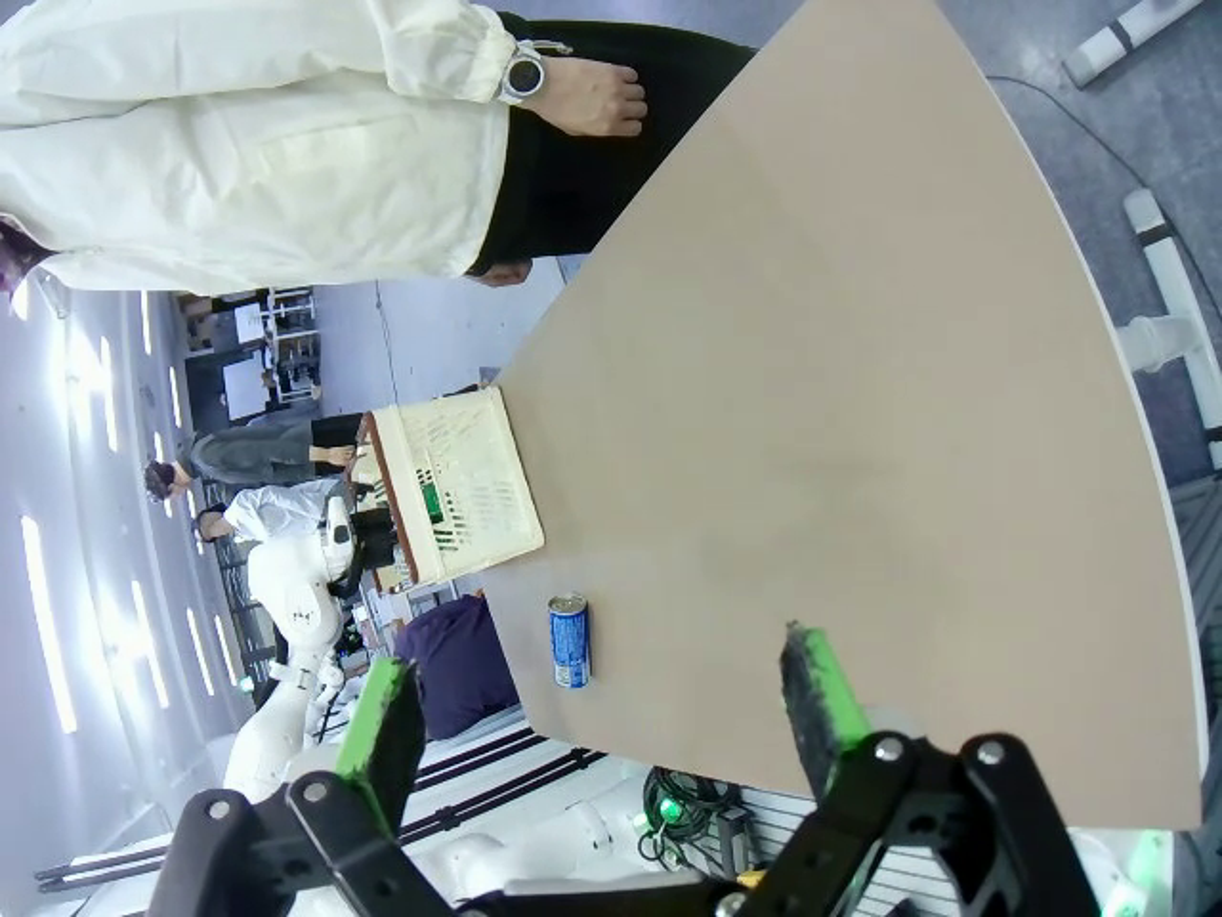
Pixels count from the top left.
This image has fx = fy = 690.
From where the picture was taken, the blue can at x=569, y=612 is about 90.5 centimeters away.
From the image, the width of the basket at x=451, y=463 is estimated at 19.3 centimeters.
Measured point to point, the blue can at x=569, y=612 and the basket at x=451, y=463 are 27.4 centimeters apart.
